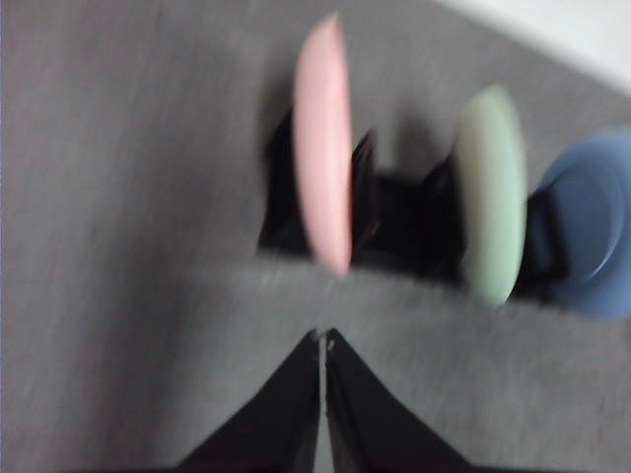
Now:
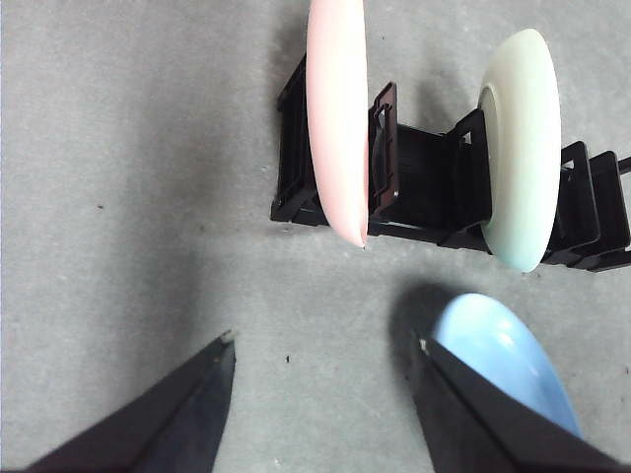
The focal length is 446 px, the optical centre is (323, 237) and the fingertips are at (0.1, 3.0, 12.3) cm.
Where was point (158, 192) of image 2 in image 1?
[150, 220]
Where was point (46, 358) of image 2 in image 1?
[34, 369]
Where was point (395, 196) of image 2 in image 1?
[376, 232]
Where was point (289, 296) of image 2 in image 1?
[274, 320]
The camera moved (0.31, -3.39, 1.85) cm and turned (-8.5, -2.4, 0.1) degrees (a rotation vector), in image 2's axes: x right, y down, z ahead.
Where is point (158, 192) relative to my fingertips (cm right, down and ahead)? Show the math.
Same point in image 1: (150, 220)
Lens distortion: small
Corrected for the turn = (150, 220) rotated by (8.5, 2.4, -0.1) degrees = (168, 154)
Disparity in y = 154 - 192 = -38 px
Pixels from centre = 154 - 237 = -83 px
Depth = (focal length * move down - pixels from centre * move ahead) / disparity = (446 * (-3.39) - (-83) * 1.85) / (-38) = (-1511.94 - (-153.55)) / (-38) = -1358.39 / (-38) = 35.7 cm
Right of the camera ≈ -13.1 cm
Down from the camera ≈ -3.5 cm
From the fingertips = (right, down, depth) - fingertips = (-13.1, -3.5, 35.7) - (0.1, 3.0, 12.3) = (-13.2, -6.5, 23.4) cm
Would the fingertips close on that exact spot? no
